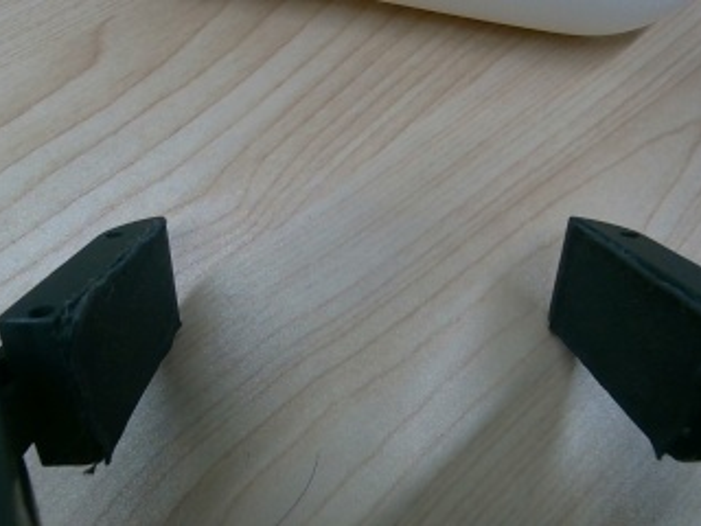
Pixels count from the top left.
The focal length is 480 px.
**Ranking the spot at pixel column 515, row 364 and the spot at pixel column 640, row 318 by distance from the camera, which comes out farther?
Options: the spot at pixel column 640, row 318 | the spot at pixel column 515, row 364**
the spot at pixel column 515, row 364

**What's the depth to the spot at pixel column 136, row 310?
Options: 7.6 cm | 4.9 cm**
7.6 cm

**Estimate the camera's range to the spot at pixel column 509, row 115.
Options: 19.5 cm | 12.8 cm | 29.5 cm | 44.8 cm**
12.8 cm

**the depth at the spot at pixel column 585, row 33?
Options: 20.0 cm | 13.2 cm**
13.2 cm

**what is distance between the spot at pixel column 640, row 318 and the spot at pixel column 47, row 183
Options: 6.7 cm | 13.1 cm**
13.1 cm

**Camera-to-spot at pixel column 47, row 183 range?
Options: 4.1 cm | 5.8 cm | 11.7 cm | 8.2 cm**
11.7 cm

**distance camera the spot at pixel column 489, row 128
Options: 12.7 cm | 50.8 cm | 25.4 cm | 101.7 cm**
12.7 cm

**I want to know how far the spot at pixel column 515, row 364 is from the spot at pixel column 489, row 128.
Options: 2.7 cm | 4.1 cm | 6.2 cm**
6.2 cm

